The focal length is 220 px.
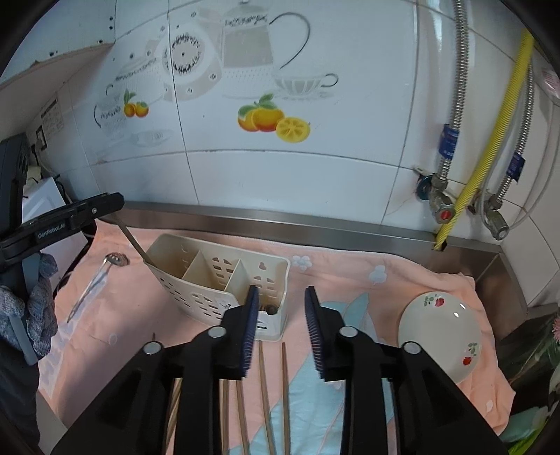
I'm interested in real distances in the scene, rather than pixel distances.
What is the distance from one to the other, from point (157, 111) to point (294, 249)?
0.33 meters

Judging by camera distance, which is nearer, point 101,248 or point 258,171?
point 258,171

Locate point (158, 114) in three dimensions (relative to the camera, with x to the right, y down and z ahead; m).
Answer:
(-0.196, -0.200, 0.265)

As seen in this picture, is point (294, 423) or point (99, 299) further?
point (99, 299)

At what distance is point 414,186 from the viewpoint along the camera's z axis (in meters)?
0.27

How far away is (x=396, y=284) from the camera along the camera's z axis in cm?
35.7

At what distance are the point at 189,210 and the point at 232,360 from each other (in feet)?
1.17

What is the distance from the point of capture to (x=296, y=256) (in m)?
0.38

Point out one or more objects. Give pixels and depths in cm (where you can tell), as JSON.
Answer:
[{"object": "steel ledge", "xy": [315, 224], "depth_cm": 34.1}, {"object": "metal spoon", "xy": [117, 258], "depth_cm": 39.7}, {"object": "brown chopstick", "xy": [135, 242]}, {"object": "cream slotted utensil caddy", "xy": [196, 294], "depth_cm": 24.6}, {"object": "white flowered dish", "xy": [441, 326], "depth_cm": 29.0}]

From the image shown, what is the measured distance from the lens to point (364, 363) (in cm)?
6.4

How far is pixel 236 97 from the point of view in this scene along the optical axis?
0.787 ft

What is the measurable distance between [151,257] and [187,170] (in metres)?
0.16

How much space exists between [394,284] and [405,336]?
0.347ft

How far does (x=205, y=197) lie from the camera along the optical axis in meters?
0.37

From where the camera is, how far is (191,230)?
39.5 cm

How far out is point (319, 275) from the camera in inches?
15.51

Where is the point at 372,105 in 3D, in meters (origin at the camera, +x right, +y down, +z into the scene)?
(0.117, -0.165, 0.214)

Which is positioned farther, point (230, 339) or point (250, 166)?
point (250, 166)
